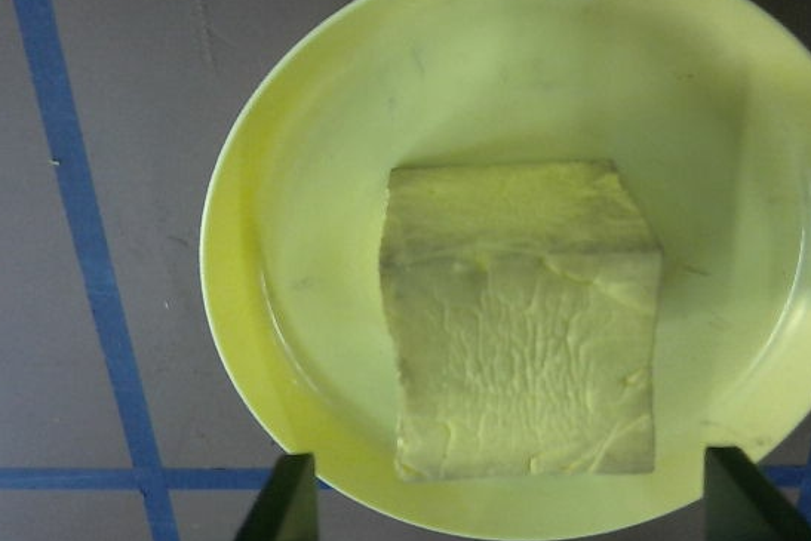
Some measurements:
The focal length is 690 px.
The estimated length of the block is 0.081 m.
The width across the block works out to 0.057 m.
